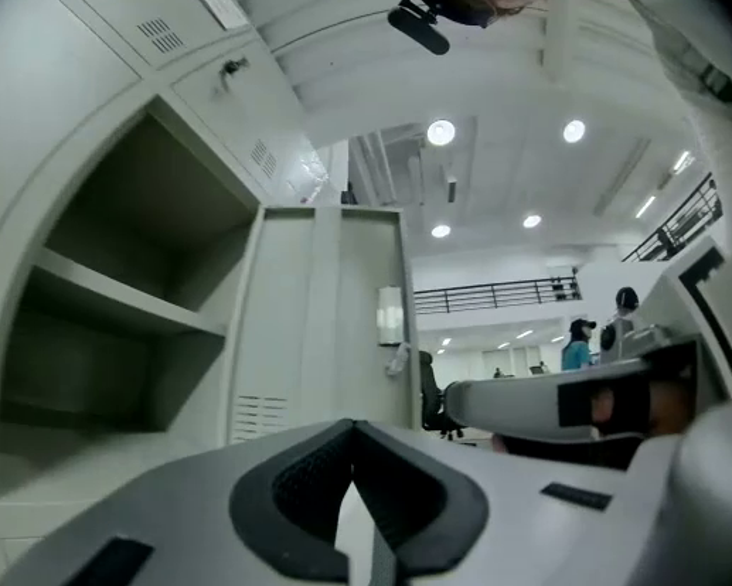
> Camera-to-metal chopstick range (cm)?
Metal chopstick not visible
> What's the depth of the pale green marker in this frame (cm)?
No pale green marker in view
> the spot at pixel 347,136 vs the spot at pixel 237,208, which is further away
The spot at pixel 347,136
